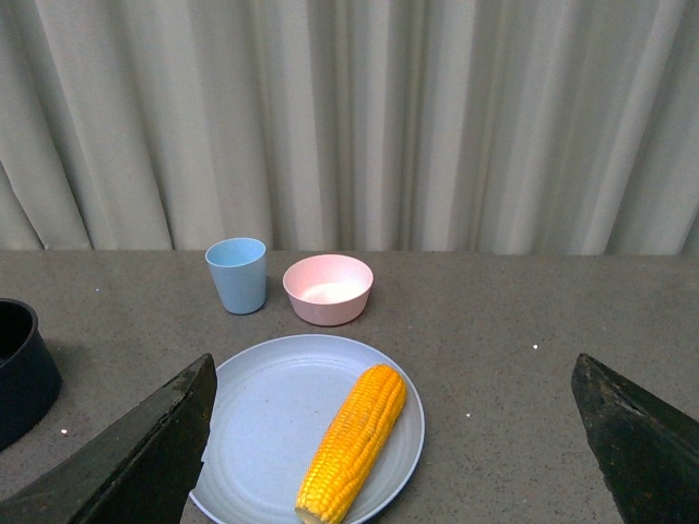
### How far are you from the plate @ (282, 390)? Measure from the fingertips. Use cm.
38.4

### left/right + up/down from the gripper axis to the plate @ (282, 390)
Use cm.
left 8.1, then down 27.4

